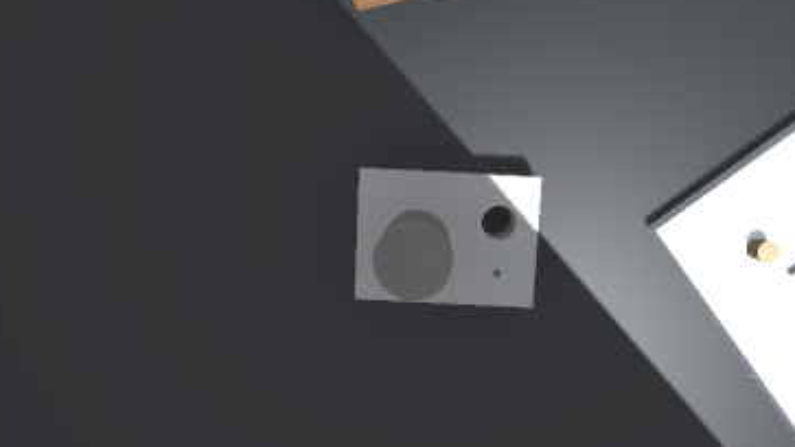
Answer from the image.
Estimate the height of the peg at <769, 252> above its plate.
1.4 centimeters
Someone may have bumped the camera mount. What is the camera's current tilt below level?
84 degrees
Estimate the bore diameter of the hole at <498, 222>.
1.8 centimeters
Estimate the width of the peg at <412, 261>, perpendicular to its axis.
3.5 centimeters
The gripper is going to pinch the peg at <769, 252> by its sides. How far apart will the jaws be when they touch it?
1.2 centimeters
